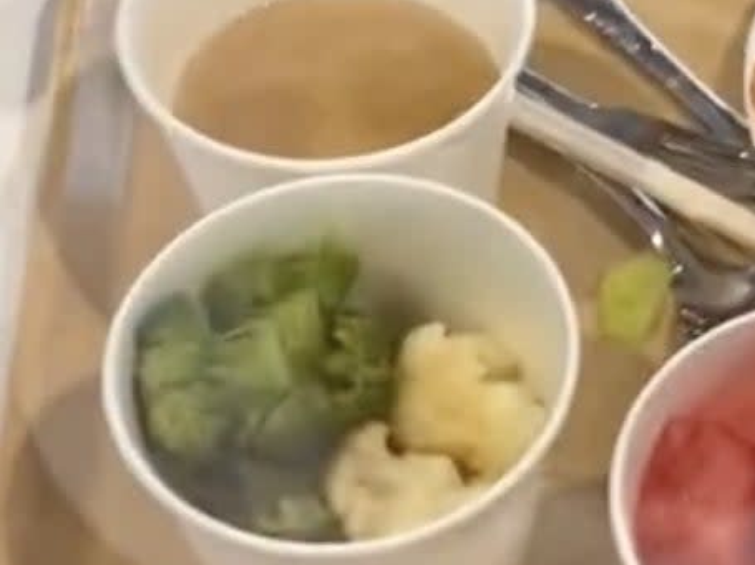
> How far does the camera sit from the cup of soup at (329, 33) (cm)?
93.2
